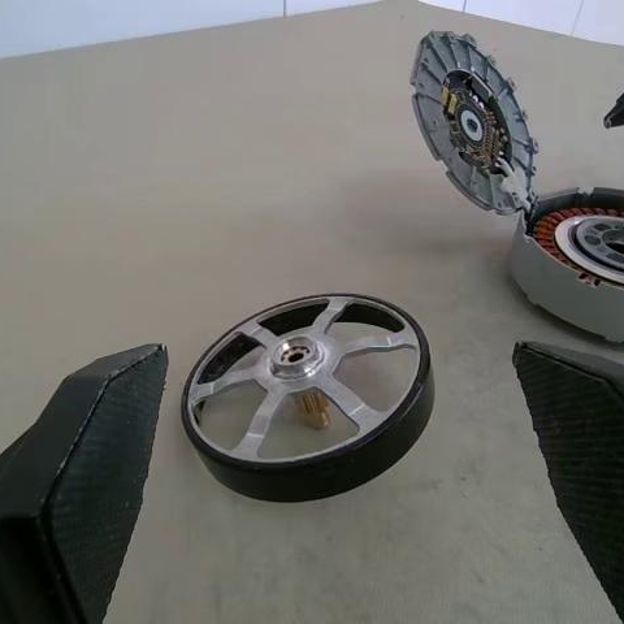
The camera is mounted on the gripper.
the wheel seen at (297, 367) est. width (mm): 75
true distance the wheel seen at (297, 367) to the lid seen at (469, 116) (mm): 147
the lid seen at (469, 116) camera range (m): 0.23
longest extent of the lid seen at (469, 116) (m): 0.09
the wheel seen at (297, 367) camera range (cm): 16
